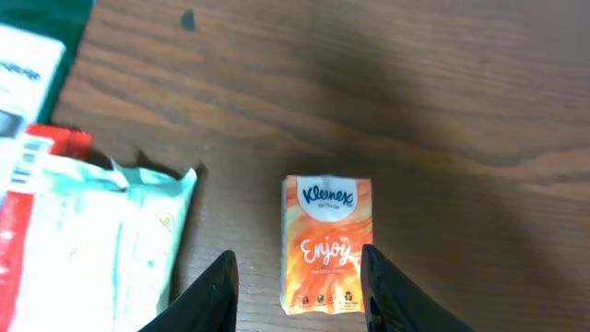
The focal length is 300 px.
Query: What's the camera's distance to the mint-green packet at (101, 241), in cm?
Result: Somewhere near 14.8 centimeters.
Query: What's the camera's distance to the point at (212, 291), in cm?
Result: 6.8 centimeters from the camera.
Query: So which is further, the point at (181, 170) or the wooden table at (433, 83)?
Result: The wooden table at (433, 83) is further away.
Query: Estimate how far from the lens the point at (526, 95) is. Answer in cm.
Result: Close to 23.8 centimeters.
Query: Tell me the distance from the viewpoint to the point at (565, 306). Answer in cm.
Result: Maybe 20.8 centimeters.
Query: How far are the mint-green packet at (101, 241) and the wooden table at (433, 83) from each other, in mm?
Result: Roughly 239 millimeters.
